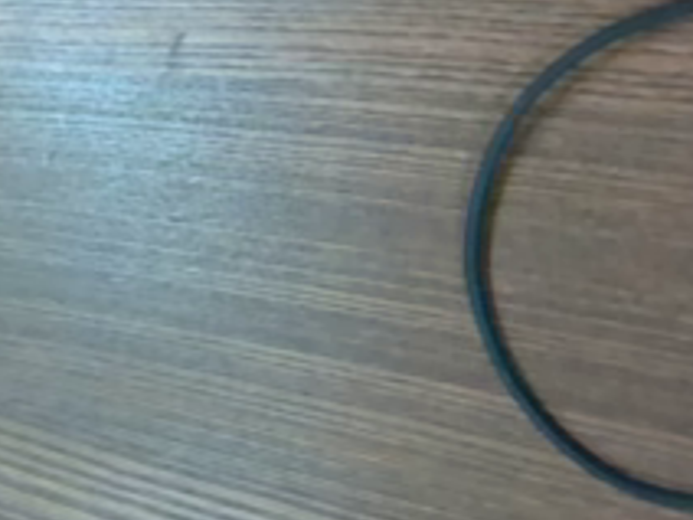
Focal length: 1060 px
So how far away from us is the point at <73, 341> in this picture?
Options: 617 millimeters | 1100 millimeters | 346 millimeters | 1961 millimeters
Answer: 346 millimeters
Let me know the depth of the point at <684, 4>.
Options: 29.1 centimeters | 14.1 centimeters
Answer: 29.1 centimeters
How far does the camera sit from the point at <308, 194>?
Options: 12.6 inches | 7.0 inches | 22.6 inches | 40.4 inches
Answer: 12.6 inches
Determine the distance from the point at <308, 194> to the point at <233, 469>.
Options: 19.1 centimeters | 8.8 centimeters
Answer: 8.8 centimeters
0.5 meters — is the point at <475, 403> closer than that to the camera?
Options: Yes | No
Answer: Yes
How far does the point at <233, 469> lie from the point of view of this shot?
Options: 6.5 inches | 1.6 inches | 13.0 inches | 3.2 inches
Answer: 13.0 inches
